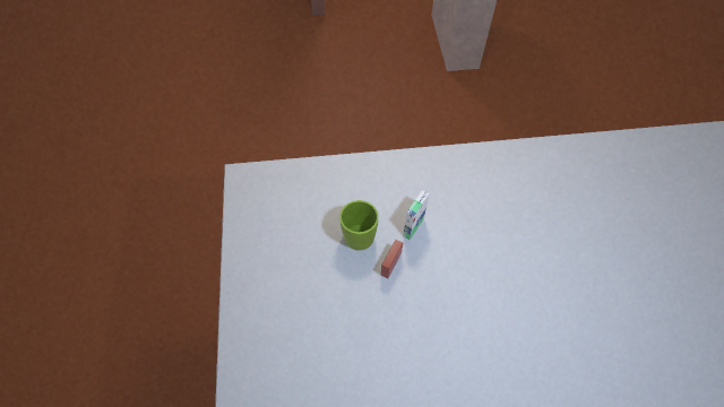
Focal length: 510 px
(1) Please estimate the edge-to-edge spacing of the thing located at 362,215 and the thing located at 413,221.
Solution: About 2.0in
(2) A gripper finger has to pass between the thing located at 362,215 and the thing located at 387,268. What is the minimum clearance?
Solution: About 1.5in
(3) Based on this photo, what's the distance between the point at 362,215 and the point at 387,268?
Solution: About 4.9in
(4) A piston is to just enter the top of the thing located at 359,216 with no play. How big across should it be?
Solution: About 2.5in
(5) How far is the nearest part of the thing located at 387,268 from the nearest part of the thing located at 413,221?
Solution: About 1.3in
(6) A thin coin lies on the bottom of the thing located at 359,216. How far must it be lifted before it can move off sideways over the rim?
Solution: About 3.0in
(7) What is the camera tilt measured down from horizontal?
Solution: About 58 degrees
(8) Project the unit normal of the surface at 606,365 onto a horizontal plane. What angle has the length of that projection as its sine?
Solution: About 0 degrees
